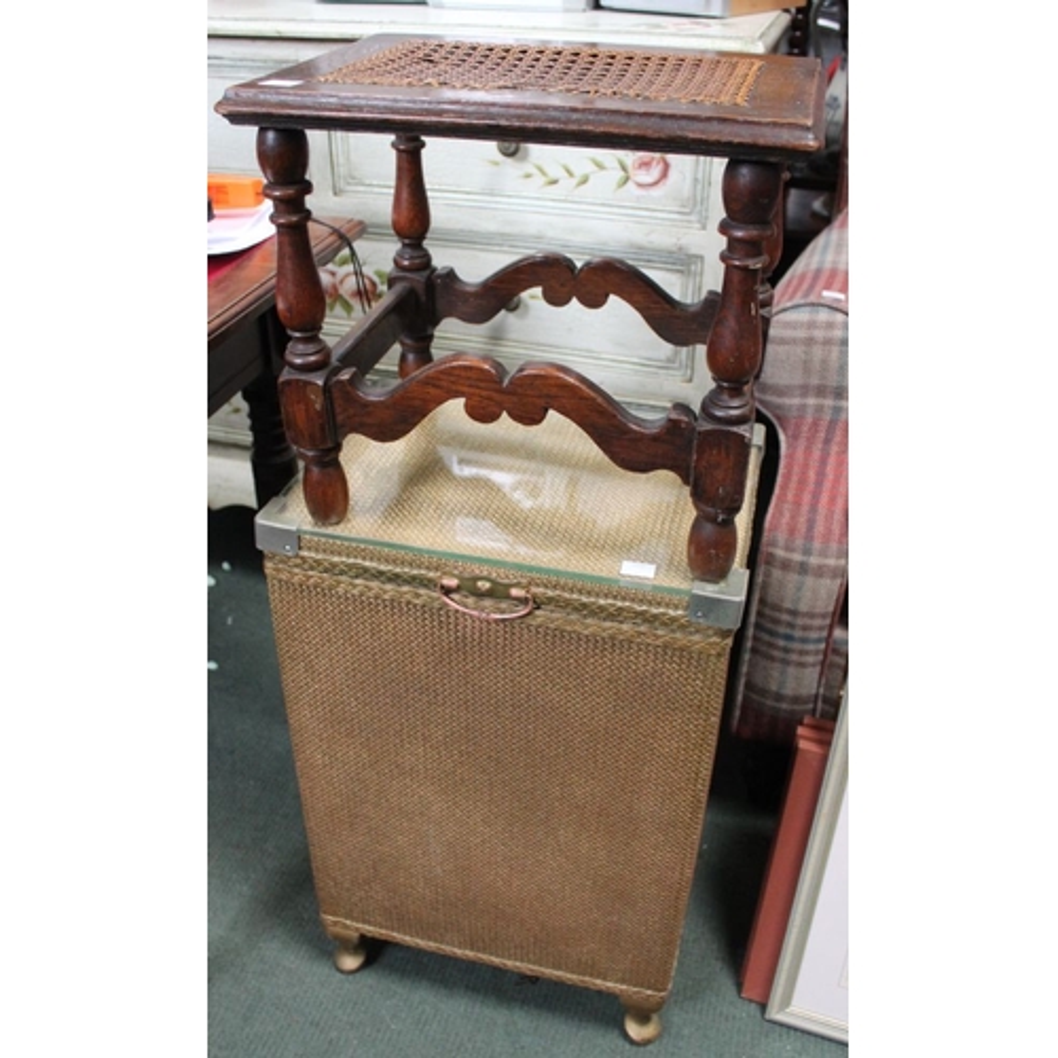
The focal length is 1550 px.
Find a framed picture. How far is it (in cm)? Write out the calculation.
Pixel: (819, 917)
Endpoints: (807, 1031), (845, 692)
Size in the image = sqrt((845 - 807)**2 + (1031 - 692)**2) = 341 px
Actual size ~ 33.5 cm
Depth = focal length * actual size / size in the image = 1550 * 33.5 / 341 = 152.3 cm
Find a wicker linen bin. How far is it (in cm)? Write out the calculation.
Pixel: (500, 703)
Endpoints: (449, 405), (633, 1040)
Size in the image = sqrt((633 - 449)**2 + (1040 - 405)**2) = 661 px
Actual size ~ 60.2 cm
Depth = focal length * actual size / size in the image = 1550 * 60.2 / 661 = 141.2 cm
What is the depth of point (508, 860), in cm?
148.5
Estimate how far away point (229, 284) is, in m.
1.57
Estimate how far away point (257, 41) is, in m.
1.82
